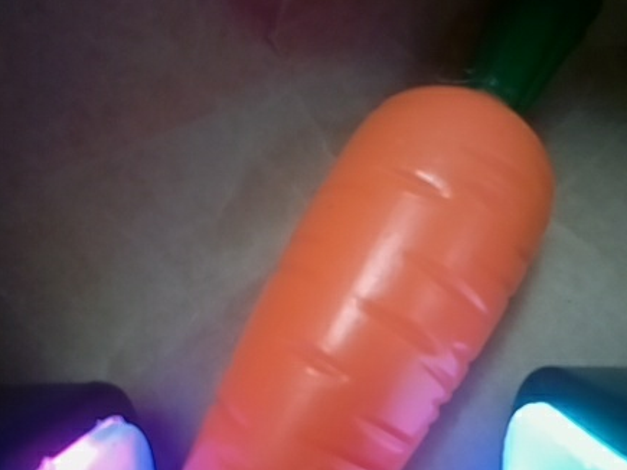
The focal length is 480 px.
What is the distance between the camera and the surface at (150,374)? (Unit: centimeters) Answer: Depth: 7.3 cm.
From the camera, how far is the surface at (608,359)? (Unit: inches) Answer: The surface at (608,359) sits about 2.7 in away.
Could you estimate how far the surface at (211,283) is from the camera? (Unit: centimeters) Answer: 7.7 cm.
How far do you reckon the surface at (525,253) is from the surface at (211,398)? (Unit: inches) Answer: About 2.0 in apart.
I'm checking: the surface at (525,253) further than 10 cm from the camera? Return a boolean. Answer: false
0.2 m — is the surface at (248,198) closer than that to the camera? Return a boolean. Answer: true
